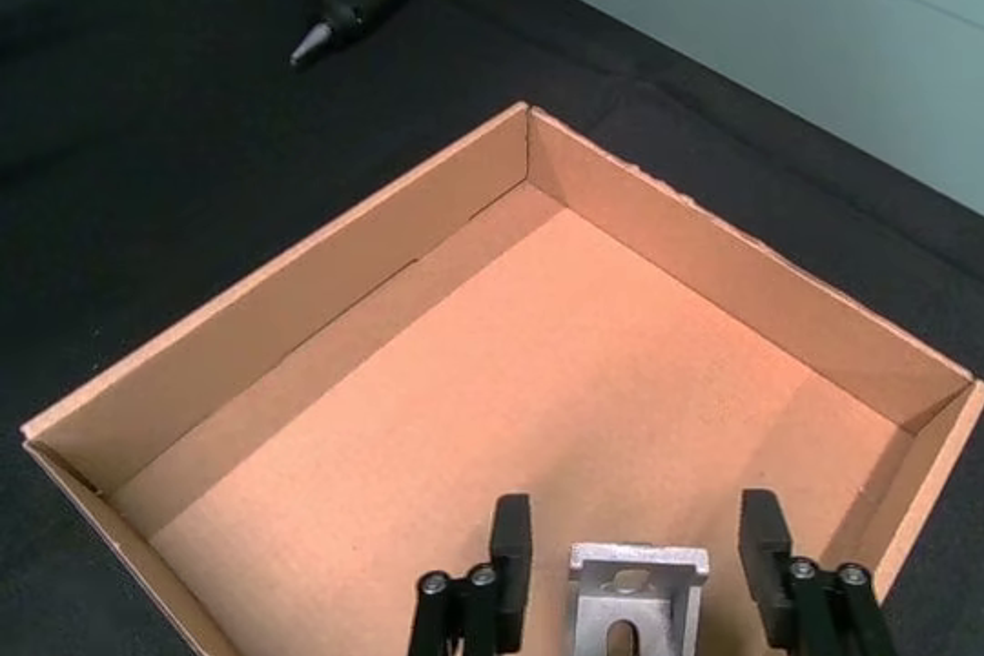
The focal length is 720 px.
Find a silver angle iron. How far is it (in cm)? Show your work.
Pixel: (636, 616)
Opposite edges: (569, 607), (699, 612)
Apparent size = sqrt((699 - 569)^2 + (612 - 607)^2) = 130 px
Physical size: about 3.7 cm
Depth = focal length * physical size / apparent size = 720 * 3.7 / 130 = 20.5 cm
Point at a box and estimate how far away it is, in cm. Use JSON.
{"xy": [731, 270], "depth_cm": 27.1}
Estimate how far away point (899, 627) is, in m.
0.217
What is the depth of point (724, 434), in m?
0.251
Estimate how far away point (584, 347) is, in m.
0.269
